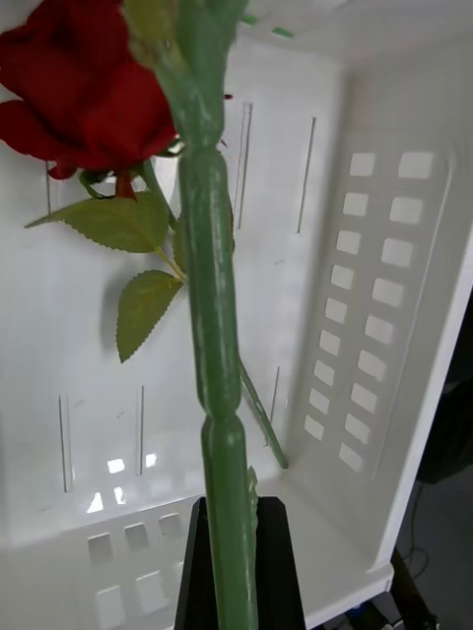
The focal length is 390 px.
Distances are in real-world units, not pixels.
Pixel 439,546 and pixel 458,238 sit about 106.2 in from each other.
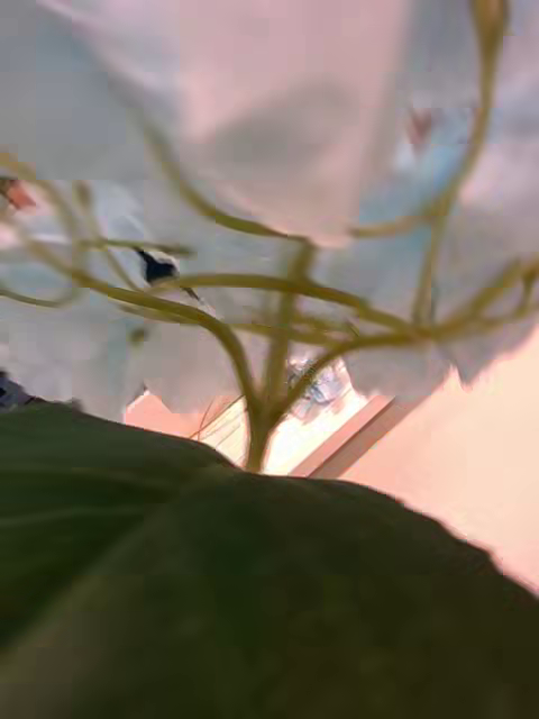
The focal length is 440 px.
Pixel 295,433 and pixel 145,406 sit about 9.5 in from each other.
